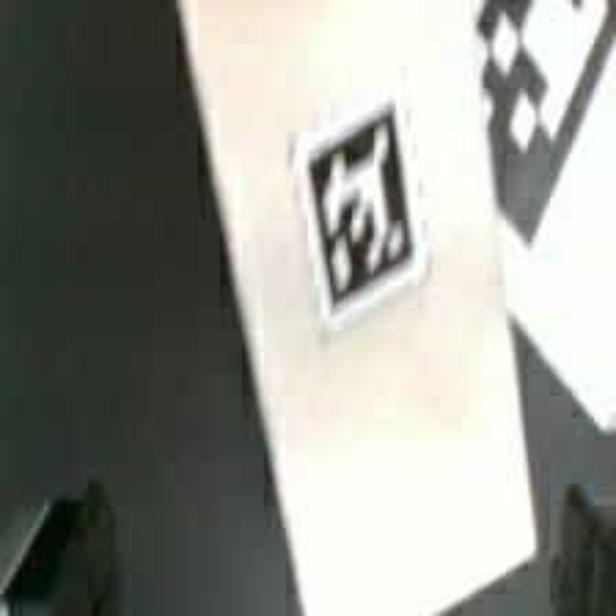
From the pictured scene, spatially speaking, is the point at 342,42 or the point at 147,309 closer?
the point at 342,42

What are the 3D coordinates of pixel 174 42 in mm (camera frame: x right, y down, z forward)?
(-37, -40, 118)

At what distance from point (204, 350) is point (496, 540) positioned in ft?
0.280

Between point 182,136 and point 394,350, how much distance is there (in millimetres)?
67

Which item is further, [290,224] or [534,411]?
[534,411]

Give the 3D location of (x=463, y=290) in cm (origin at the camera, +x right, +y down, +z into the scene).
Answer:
(3.5, -0.2, 10.2)

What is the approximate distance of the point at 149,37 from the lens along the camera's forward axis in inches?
4.63

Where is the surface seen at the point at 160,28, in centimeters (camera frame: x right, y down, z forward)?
(-4.1, -4.2, 11.8)

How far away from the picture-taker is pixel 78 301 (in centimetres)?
12.5

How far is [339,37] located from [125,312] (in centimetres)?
7.7

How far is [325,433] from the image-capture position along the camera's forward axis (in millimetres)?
104

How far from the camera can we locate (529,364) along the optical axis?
0.137m

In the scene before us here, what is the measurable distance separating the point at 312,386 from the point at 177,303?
0.158 feet

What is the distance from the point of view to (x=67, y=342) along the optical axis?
0.127 metres

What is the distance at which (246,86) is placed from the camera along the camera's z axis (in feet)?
0.306

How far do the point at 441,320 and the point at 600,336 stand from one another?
0.070m

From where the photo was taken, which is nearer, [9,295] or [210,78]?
[210,78]

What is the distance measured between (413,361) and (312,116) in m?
0.040

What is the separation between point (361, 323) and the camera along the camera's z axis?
10.1cm

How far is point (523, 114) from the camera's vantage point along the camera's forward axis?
0.416 ft

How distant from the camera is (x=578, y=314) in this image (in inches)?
5.35
